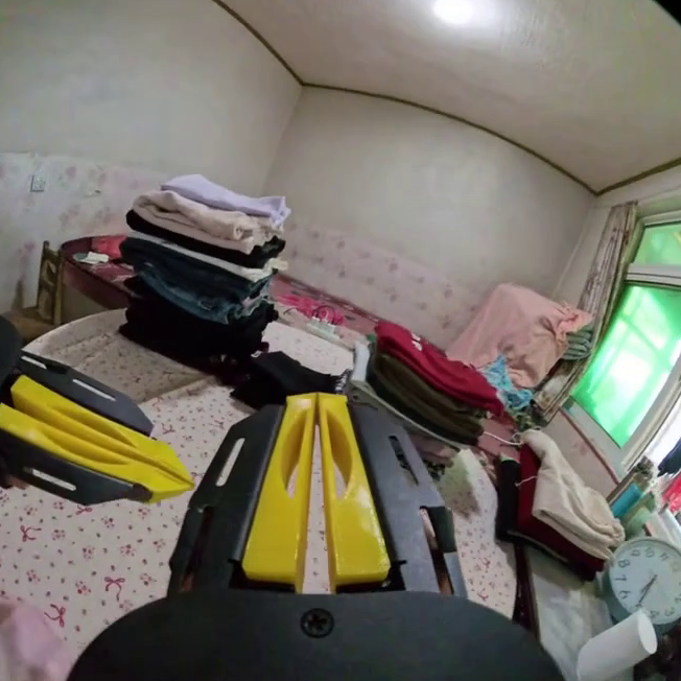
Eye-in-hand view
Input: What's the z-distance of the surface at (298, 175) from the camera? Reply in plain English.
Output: The surface at (298, 175) is at a depth of 3.561m.
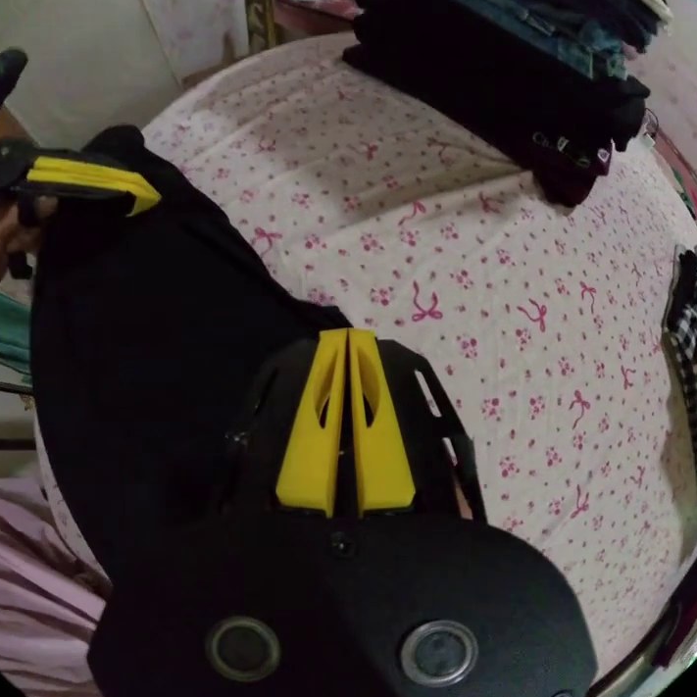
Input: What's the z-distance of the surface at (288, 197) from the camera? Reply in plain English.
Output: The surface at (288, 197) is at a depth of 0.284m.
